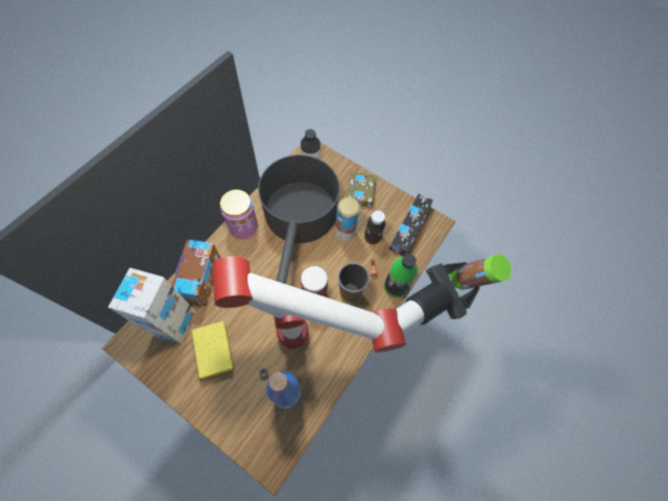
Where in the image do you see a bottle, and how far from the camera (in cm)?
[401, 276], 86.0 cm

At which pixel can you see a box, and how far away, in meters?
(410,224), 1.020 meters

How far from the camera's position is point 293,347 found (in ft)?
2.91

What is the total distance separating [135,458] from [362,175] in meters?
1.24

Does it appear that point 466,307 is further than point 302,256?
No

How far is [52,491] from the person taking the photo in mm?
1318

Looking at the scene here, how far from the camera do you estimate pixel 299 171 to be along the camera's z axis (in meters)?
1.06

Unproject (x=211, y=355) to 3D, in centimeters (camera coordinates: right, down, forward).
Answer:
(-27.1, 23.2, 86.7)

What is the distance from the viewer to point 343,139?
202.1cm

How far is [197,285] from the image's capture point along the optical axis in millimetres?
877

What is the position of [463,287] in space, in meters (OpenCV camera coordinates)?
(0.257, 0.073, 0.776)

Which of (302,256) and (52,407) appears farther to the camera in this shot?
(52,407)

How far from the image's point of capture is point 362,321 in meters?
0.64

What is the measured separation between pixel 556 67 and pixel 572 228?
1.10 metres

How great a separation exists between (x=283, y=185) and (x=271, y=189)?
0.04 meters

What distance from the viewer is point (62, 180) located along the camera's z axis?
1.85m

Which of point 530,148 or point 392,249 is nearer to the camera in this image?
point 392,249

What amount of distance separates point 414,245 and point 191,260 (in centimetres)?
55.7

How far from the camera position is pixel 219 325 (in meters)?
0.90
